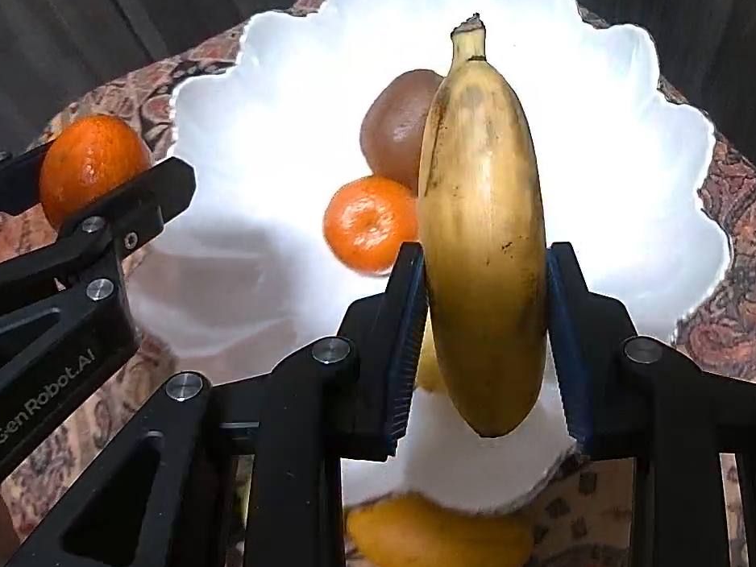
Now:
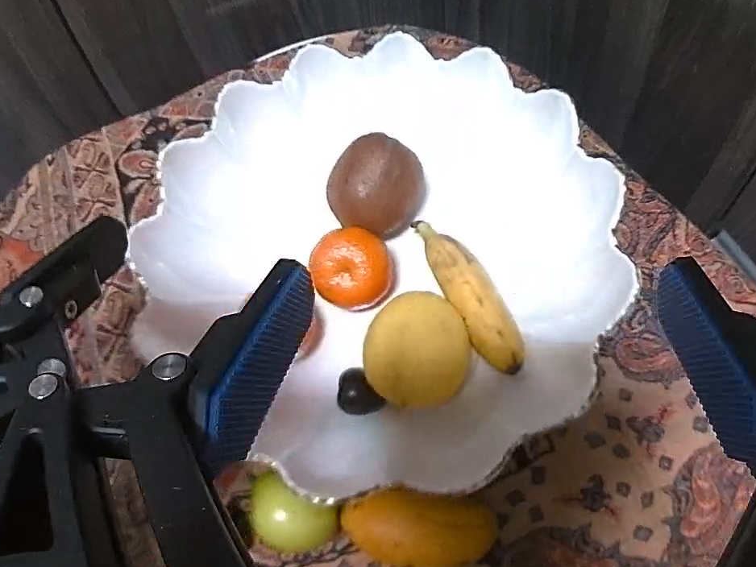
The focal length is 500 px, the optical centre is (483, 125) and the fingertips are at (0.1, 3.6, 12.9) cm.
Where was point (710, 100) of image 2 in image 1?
out of view
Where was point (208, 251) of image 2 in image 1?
[222, 199]
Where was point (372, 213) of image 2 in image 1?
[407, 158]
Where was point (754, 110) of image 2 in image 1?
out of view
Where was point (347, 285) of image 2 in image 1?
[371, 245]
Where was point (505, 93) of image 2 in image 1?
[574, 28]
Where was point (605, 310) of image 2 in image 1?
[689, 287]
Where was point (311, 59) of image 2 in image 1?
out of view
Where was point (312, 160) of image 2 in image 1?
[346, 101]
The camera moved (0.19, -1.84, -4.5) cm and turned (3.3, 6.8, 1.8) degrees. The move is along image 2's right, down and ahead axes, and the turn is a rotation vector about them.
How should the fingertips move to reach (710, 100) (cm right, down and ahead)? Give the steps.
Match in image 1: out of view, so can't triangulate
Estimated depth ≈ 32.3 cm
Right of the camera ≈ 15.8 cm
Down from the camera ≈ -1.7 cm
Offset = (right, down, depth) − fingertips = (15.8, -1.7, 32.3) − (0.1, 3.6, 12.9) = (15.7, -5.3, 19.4) cm
If I closed now, would that point be between the fingertips? no
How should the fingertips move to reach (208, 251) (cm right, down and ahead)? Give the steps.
Match in image 1: (222, 199)
Lens distortion: too large to triangulate
Estimated depth ≈ 27.2 cm
Right of the camera ≈ -17.2 cm
Down from the camera ≈ 7.9 cm
Offset = (right, down, depth) − fingertips = (-17.2, 7.9, 27.2) − (0.1, 3.6, 12.9) = (-17.3, 4.3, 14.3) cm
If I closed now, would that point be between the fingertips? no
